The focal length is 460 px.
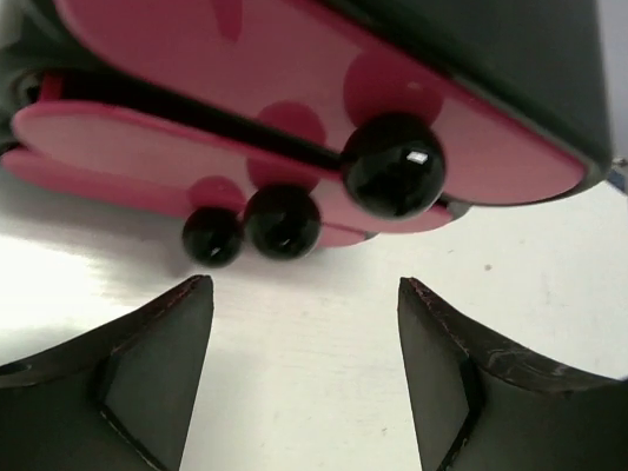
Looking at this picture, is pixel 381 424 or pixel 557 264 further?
pixel 557 264

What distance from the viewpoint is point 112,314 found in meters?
0.225

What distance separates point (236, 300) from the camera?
26.6 centimetres

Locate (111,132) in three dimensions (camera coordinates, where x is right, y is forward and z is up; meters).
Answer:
(-0.058, 0.133, 0.030)

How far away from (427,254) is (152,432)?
306 mm

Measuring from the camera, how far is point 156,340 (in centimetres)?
9.9

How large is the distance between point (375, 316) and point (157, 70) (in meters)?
0.253

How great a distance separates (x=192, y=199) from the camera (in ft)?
0.661

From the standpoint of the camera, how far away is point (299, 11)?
9.1 cm

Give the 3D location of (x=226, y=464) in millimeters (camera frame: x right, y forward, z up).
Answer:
(-47, 247, -123)

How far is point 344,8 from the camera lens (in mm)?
91

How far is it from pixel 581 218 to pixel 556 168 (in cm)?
49.1

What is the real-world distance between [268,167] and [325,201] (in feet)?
0.127

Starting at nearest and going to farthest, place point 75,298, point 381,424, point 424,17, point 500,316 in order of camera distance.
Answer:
point 424,17 → point 75,298 → point 381,424 → point 500,316

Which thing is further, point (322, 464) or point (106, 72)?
point (322, 464)

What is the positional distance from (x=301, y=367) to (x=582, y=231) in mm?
457

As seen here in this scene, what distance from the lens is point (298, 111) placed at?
0.126 meters

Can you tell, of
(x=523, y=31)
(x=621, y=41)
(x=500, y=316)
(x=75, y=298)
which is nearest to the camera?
(x=523, y=31)

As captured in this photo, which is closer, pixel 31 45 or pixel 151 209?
pixel 31 45

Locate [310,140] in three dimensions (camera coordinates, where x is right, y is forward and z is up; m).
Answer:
(-0.001, 0.143, 0.029)

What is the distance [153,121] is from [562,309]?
0.506m

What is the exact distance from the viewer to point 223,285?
0.263 m

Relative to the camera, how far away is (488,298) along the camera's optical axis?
41.9cm
